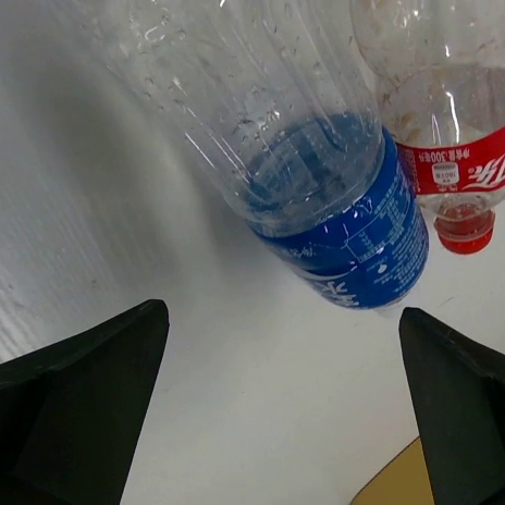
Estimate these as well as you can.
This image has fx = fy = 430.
1. Quick sanity check: is the bottle seen at (262, 95) closer than 1.8 inches to the end effector tips? True or false?
false
